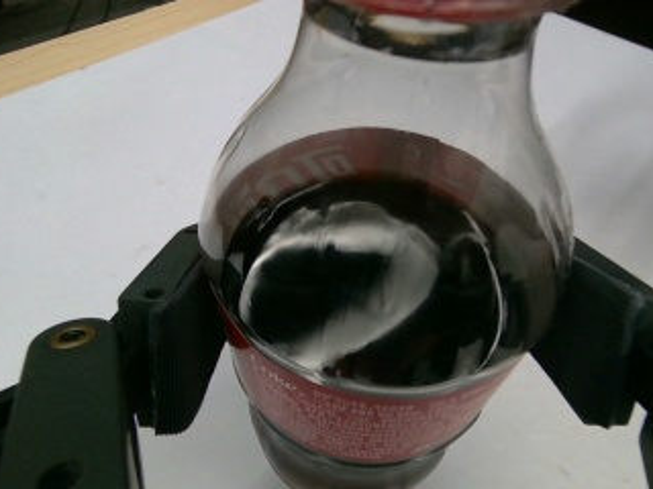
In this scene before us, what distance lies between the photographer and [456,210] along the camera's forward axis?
6.5 centimetres

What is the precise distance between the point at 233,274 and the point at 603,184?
286 millimetres

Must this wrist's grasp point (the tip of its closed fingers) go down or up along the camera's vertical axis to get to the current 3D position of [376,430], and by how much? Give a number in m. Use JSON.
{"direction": "down", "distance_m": 0.031}

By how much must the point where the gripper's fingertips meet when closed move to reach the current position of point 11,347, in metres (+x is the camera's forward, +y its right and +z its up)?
(0.084, -0.150, -0.043)

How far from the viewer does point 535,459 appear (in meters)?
0.17

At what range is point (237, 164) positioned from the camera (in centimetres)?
7.4

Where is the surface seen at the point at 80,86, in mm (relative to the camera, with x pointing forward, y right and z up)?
(320, -176, 113)

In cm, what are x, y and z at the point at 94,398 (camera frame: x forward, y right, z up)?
(5.9, -3.1, -2.0)

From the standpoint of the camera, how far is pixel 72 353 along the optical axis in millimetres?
68

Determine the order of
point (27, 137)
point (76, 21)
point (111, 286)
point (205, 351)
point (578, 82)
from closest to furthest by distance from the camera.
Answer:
point (205, 351) → point (111, 286) → point (27, 137) → point (578, 82) → point (76, 21)

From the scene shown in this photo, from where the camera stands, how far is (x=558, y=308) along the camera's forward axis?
0.294 feet

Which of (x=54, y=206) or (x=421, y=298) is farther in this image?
(x=54, y=206)

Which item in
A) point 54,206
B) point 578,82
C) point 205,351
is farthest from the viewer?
point 578,82

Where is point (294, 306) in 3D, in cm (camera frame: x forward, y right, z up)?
(7.0, -0.5, -1.0)

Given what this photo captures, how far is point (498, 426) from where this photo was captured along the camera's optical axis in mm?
183

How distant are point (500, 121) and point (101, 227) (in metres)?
0.23

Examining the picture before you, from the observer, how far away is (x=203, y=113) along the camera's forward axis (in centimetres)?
30.5

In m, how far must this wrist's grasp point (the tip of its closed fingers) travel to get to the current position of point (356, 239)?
0.05

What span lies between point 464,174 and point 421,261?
0.01m

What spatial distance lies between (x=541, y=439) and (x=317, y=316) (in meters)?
0.16

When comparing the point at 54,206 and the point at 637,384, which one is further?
the point at 54,206

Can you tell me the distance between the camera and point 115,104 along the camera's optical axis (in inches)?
12.06

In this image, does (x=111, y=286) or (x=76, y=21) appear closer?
(x=111, y=286)

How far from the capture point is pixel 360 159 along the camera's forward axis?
0.06m

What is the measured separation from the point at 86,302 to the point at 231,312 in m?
0.17

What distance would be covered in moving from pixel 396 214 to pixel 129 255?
0.20 meters

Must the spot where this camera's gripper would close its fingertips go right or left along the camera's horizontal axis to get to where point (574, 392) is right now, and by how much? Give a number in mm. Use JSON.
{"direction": "right", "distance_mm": 36}
